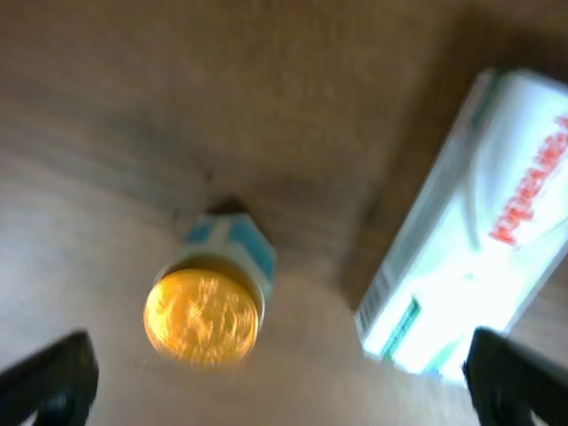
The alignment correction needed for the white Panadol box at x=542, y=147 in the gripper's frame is 9 cm to the right and 4 cm up.
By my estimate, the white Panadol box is 13 cm from the camera.
